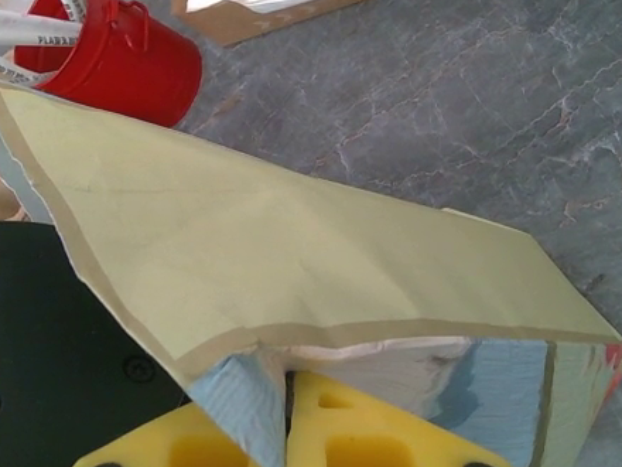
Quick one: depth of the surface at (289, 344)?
85 mm

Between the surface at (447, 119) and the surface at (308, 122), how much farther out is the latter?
58 mm

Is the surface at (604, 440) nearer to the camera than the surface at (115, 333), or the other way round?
The surface at (115, 333)

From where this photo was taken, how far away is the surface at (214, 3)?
390 mm

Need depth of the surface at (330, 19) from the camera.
395 mm

